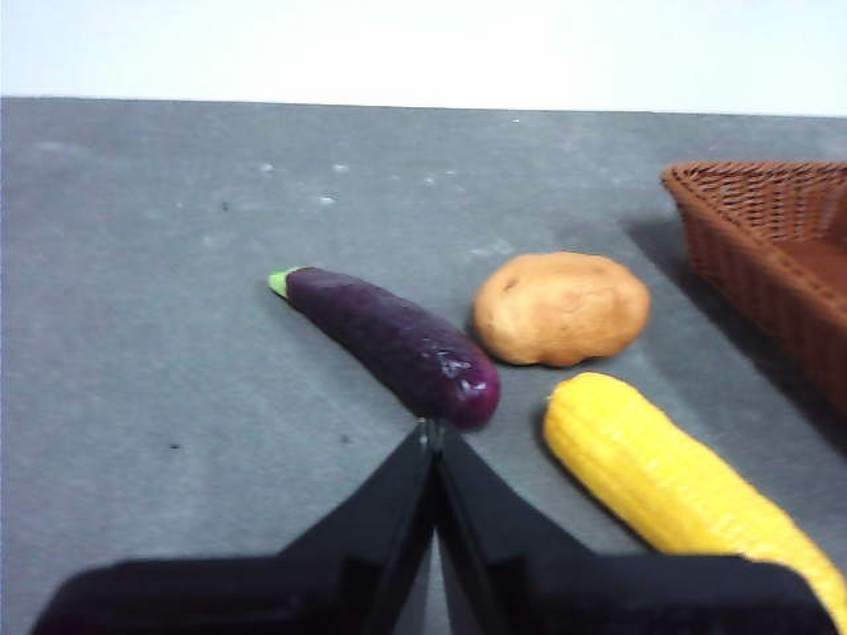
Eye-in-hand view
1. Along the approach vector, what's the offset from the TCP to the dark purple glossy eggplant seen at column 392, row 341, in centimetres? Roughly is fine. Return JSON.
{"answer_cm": 15}
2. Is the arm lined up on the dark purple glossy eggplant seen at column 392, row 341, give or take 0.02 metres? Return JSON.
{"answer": false}
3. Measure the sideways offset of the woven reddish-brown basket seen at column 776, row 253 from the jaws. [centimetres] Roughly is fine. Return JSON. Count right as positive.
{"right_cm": 19}
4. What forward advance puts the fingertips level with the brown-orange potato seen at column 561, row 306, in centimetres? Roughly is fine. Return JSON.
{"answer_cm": 17}
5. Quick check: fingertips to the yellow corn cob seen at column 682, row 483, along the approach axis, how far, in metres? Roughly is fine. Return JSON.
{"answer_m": 0.07}
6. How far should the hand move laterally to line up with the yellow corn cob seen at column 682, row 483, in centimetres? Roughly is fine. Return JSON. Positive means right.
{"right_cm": 9}
